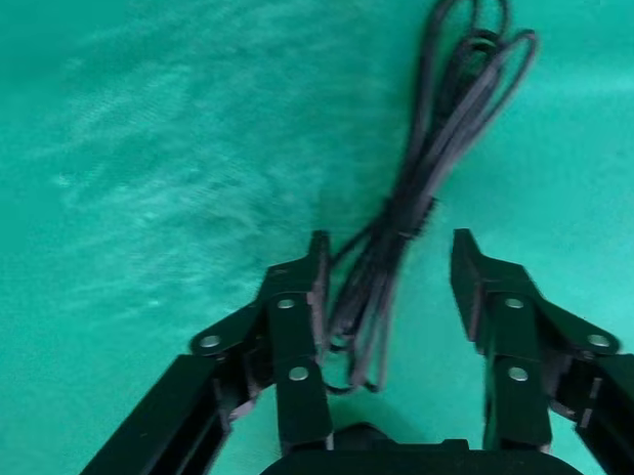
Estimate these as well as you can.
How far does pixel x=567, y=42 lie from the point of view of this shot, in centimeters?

14.8 cm.

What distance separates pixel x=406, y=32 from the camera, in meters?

0.152 m.

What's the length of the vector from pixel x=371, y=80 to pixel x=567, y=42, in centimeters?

7.1 cm.

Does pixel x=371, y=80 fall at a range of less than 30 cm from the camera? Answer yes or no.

Yes.

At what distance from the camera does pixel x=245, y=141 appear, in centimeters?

16.5 cm.

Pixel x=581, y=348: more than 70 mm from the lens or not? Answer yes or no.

Yes.

